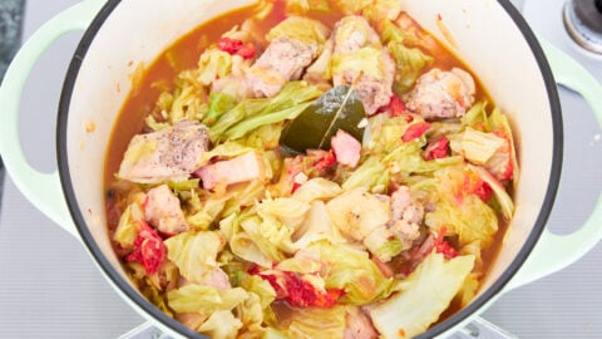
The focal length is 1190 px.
point (x=425, y=124) distance from viewpoint: 0.606 m
distance between the bay leaf at (x=325, y=121) and the cabbage leaf at (x=343, y=271): 0.082 m
estimated 3D distance, the diced tomato at (x=299, y=290) to the chicken piece at (x=363, y=63): 0.127 m
point (x=211, y=197) / point (x=496, y=201) distance: 0.143 m
range point (x=177, y=279) to point (x=425, y=124): 0.148 m
